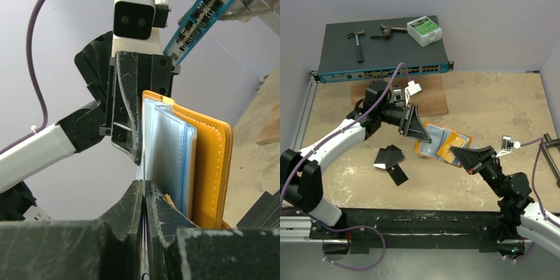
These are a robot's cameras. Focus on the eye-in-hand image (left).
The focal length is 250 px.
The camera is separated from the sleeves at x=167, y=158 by 4.7 in.
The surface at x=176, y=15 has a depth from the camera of 34.3 in.
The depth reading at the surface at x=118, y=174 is 32.1 in.
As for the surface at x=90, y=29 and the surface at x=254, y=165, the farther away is the surface at x=90, y=29.
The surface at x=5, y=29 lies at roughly 30.0 in from the camera.
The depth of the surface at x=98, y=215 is 31.3 in.
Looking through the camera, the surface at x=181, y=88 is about 34.5 in away.
